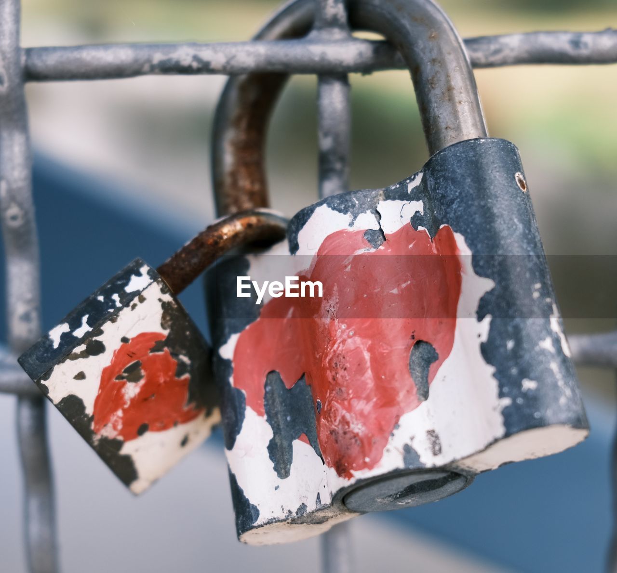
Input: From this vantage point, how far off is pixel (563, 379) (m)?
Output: 0.145 metres.
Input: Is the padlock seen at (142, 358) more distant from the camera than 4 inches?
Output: Yes.
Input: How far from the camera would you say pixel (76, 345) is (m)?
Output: 0.168 metres.
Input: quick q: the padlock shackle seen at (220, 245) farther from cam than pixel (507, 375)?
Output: Yes.
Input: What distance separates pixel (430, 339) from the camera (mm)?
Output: 157 millimetres.
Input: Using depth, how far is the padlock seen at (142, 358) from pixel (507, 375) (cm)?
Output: 6.7 centimetres.
